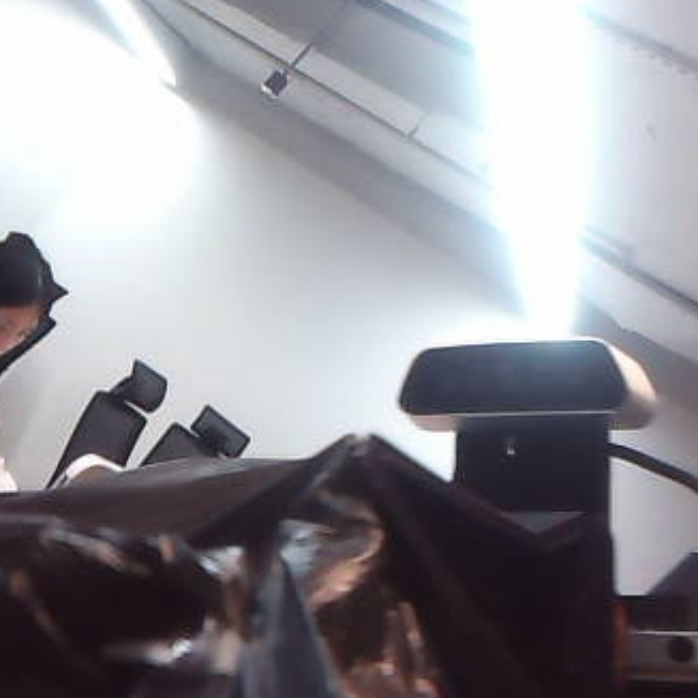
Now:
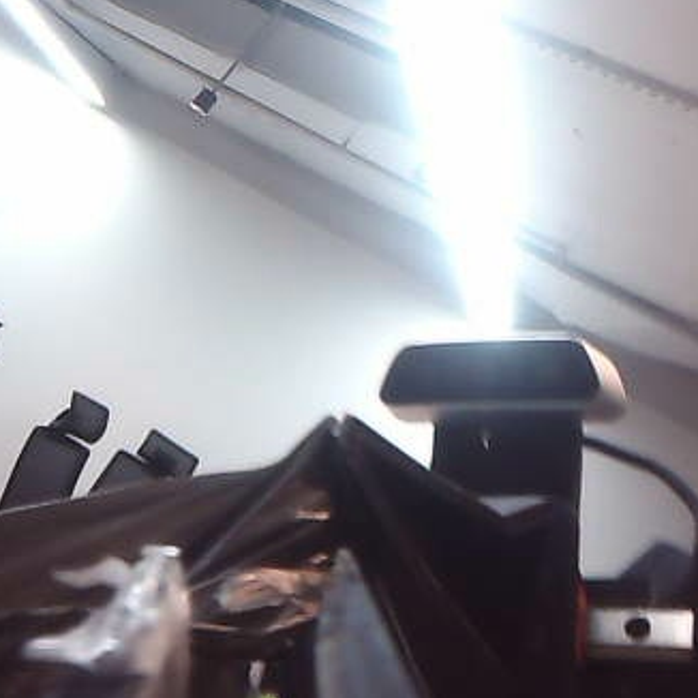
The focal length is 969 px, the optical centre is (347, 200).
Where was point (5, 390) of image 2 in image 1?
[68, 356]
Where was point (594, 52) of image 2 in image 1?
[673, 49]
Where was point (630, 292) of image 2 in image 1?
[695, 300]
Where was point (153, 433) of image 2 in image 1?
[207, 409]
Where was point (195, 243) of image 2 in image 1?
[257, 224]
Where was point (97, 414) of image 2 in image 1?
[155, 384]
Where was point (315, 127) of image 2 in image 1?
[383, 115]
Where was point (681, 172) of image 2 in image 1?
out of view
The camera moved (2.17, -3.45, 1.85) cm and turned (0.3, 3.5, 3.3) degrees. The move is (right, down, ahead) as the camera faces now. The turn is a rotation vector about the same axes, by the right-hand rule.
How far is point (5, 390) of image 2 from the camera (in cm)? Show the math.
Same point in image 1: (68, 356)
Lens distortion: small
With the camera's turn undone = (68, 356) rotated by (-0.3, -3.5, -3.3) degrees = (12, 382)
Shift in y = 382 - 390 = -8 px, too small to triangulate
Estimated depth ≈ 508.8 cm
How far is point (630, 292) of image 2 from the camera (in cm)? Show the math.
Same point in image 1: (695, 300)
Lens distortion: small
With the camera's turn undone = (695, 300) rotated by (-0.3, -3.5, -3.3) degrees = (635, 285)
Shift in y = 285 - 292 = -7 px, too small to triangulate
Estimated depth ≈ 429.3 cm
